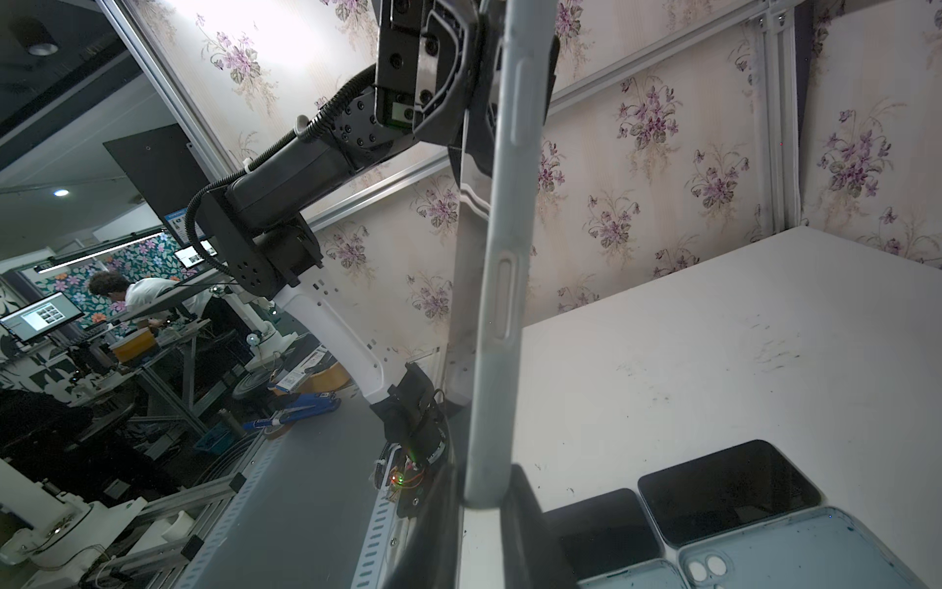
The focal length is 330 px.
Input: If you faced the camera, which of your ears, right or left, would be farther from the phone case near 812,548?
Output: Right.
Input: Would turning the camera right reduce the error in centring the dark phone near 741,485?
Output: Yes.
